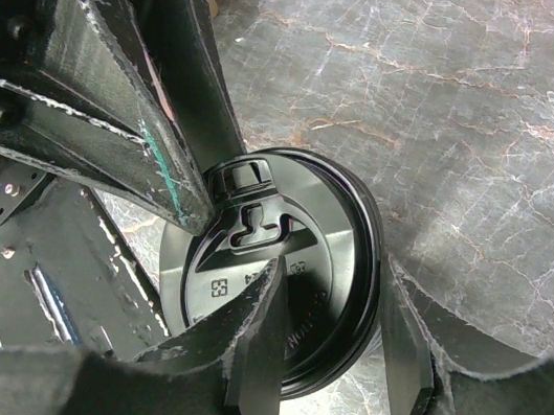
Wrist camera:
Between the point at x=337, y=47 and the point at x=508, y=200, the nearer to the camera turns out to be the point at x=508, y=200.
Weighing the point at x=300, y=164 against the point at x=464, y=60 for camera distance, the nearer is the point at x=300, y=164.
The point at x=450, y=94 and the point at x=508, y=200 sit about 7.3 cm from each other.
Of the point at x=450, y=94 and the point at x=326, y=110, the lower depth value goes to the point at x=450, y=94.
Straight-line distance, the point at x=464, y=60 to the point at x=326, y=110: 8.9 cm.
